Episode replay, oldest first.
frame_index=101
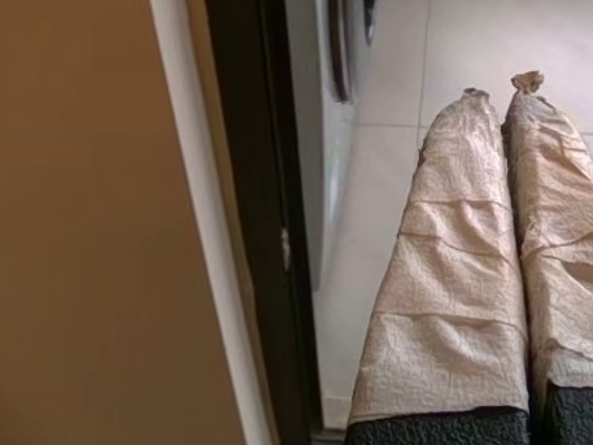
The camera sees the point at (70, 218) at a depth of 70cm.
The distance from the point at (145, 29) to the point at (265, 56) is 13cm.
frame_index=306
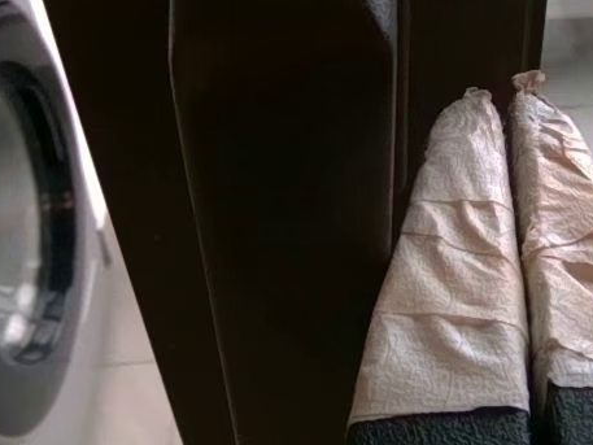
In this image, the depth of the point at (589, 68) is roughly 186cm.
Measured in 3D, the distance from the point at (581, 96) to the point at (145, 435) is 114cm.
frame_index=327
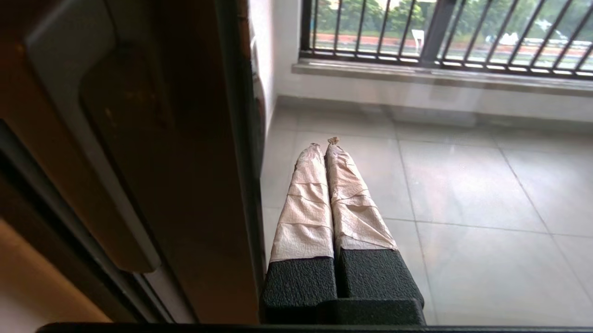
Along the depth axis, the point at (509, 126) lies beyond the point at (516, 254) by 60cm.
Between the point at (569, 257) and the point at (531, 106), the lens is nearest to the point at (569, 257).
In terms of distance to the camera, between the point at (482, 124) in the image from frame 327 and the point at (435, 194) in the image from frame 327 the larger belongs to the point at (482, 124) in the image from frame 327.
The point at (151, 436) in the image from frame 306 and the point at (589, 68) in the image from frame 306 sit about 124cm from each other.
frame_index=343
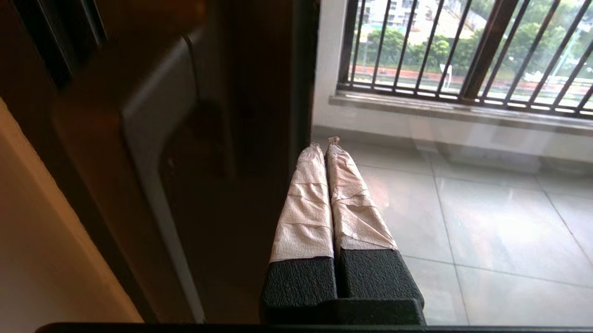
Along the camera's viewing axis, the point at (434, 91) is 186cm out.
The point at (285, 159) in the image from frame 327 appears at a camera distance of 167cm.
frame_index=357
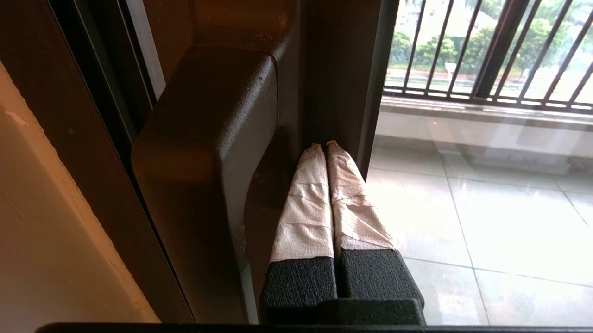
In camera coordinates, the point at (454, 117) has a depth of 174cm.
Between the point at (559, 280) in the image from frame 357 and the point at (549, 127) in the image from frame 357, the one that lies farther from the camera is the point at (549, 127) in the image from frame 357.
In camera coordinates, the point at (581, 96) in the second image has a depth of 180cm.
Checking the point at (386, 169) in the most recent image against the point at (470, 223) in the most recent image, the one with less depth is the point at (470, 223) in the most recent image.
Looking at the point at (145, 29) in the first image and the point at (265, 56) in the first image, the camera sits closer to the point at (145, 29) in the first image.
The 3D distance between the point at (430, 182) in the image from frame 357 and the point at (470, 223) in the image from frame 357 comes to 30cm.
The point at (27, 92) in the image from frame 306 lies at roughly 103cm from the camera.
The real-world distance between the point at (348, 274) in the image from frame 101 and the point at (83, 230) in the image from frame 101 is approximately 74cm.
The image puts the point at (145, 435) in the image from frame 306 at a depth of 133cm.
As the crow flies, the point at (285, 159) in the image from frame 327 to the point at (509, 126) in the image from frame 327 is 144cm.
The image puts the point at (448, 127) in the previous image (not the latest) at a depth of 181cm.
